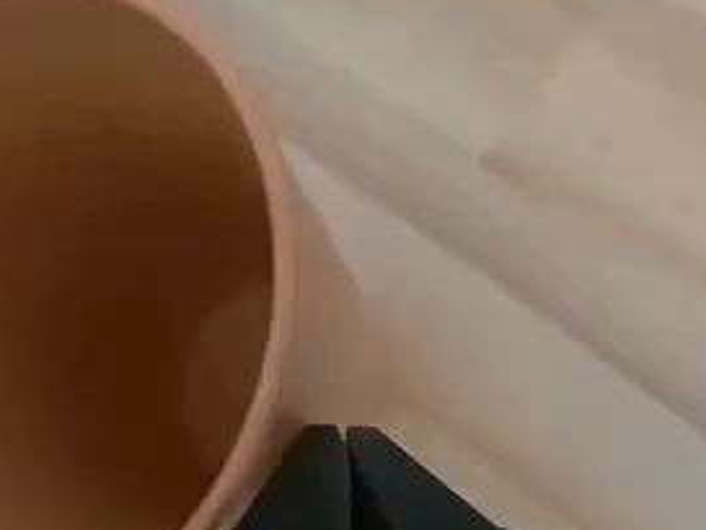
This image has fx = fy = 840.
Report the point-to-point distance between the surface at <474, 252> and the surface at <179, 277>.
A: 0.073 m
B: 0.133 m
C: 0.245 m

A: 0.073 m

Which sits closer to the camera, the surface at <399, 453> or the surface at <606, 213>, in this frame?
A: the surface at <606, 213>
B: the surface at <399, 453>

B: the surface at <399, 453>

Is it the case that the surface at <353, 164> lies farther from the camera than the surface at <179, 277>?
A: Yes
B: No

A: Yes

